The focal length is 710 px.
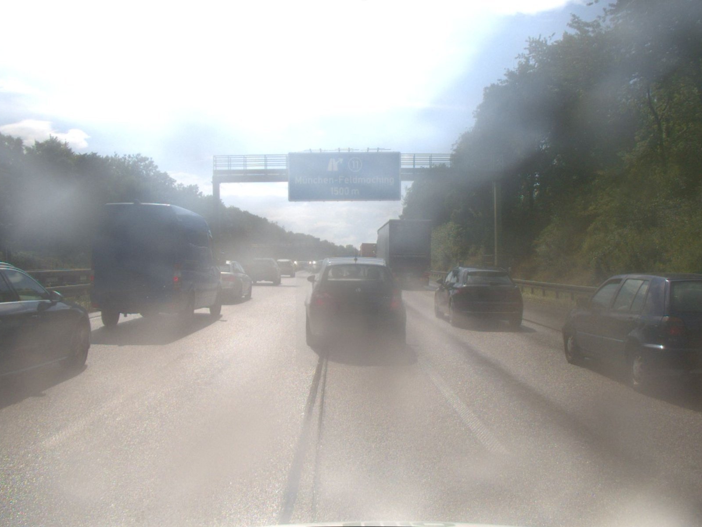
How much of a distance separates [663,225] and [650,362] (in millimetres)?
25795

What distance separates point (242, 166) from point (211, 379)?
43487 millimetres

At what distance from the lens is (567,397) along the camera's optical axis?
8210 millimetres

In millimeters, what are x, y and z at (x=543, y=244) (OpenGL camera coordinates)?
(11533, 1081, -42209)

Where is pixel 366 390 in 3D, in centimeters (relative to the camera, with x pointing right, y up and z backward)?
(18, -144, -848)

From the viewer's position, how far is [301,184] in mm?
50376

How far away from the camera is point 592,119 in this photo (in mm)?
53545

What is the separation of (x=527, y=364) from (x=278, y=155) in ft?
136

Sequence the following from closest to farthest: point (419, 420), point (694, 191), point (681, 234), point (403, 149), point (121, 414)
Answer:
1. point (419, 420)
2. point (121, 414)
3. point (681, 234)
4. point (694, 191)
5. point (403, 149)

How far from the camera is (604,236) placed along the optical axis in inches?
1406

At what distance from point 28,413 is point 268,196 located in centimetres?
4415

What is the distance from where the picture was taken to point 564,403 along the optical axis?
7847mm

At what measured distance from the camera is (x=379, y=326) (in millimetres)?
11518

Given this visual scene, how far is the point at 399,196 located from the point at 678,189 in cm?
2133

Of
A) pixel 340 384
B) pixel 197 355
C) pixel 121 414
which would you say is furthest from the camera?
pixel 197 355

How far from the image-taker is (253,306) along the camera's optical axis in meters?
23.7

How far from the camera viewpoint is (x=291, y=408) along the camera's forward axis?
24.5 feet

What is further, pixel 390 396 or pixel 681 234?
pixel 681 234

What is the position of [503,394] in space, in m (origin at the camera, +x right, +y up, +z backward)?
(1.78, -1.45, -8.27)

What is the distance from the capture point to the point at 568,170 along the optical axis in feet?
164

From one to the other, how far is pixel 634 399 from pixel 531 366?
2448 mm

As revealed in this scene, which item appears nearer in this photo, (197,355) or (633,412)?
(633,412)

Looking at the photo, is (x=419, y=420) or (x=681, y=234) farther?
(x=681, y=234)
